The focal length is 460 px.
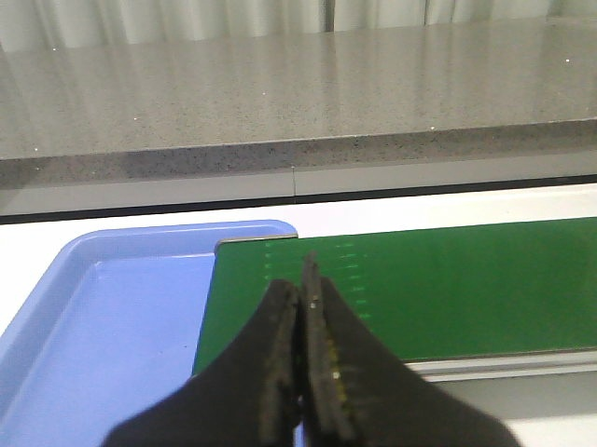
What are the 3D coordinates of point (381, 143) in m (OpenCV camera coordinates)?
(0.101, -0.076, 0.568)

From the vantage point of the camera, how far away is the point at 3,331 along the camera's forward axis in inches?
17.45

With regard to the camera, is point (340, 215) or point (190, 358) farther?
point (340, 215)

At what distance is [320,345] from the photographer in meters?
0.080

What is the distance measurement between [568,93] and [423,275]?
0.416 m

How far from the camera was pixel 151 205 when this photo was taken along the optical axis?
0.614 m

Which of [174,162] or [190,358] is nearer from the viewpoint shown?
[190,358]

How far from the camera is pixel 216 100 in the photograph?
0.704 m

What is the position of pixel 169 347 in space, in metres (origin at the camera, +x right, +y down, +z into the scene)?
(-0.117, 0.129, 0.418)

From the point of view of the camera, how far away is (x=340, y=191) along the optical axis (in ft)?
2.000

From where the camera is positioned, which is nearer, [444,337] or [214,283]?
[444,337]

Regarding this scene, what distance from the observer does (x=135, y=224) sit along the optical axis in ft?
1.943

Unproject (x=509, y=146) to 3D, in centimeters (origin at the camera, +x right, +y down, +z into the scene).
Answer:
(25.9, -7.2, 56.9)

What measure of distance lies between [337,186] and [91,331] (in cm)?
33.0

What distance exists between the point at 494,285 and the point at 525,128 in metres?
0.269

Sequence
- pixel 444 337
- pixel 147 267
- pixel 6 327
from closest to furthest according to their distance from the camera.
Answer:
pixel 444 337, pixel 6 327, pixel 147 267

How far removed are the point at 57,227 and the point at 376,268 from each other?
426 mm

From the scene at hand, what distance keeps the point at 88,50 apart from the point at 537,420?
1041 mm

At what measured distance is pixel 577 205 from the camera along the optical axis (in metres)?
0.582

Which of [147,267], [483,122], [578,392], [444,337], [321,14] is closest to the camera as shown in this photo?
[444,337]

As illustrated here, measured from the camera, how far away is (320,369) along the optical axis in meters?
0.074

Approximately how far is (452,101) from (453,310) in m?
0.371

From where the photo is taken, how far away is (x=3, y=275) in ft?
1.694
